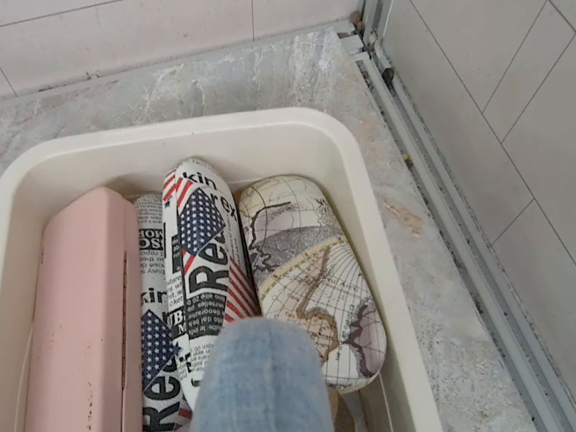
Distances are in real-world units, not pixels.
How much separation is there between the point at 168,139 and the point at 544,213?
0.335 meters

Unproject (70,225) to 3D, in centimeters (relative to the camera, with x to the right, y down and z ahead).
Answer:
(-14.1, 0.6, 29.0)

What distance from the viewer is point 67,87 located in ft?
1.846

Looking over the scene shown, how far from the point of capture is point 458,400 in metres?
0.405

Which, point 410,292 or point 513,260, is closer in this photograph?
point 410,292

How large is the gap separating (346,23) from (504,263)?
0.342 m

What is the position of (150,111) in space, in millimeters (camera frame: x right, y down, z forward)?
(-167, -114, 547)

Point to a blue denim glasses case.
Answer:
(256, 418)

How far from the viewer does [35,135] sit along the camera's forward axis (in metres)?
0.527

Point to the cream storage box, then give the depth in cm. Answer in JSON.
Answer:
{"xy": [183, 128], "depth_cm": 31.2}

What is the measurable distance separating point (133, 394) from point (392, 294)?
148mm

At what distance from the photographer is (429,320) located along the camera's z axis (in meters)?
0.435

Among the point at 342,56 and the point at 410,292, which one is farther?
the point at 342,56

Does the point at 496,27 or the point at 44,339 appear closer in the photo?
the point at 44,339

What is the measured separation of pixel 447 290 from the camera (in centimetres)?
44.9

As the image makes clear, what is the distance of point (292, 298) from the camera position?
0.260m

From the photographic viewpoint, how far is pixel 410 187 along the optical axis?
0.501 meters

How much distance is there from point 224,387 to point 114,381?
0.179m

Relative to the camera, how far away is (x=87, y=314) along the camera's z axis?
252 millimetres
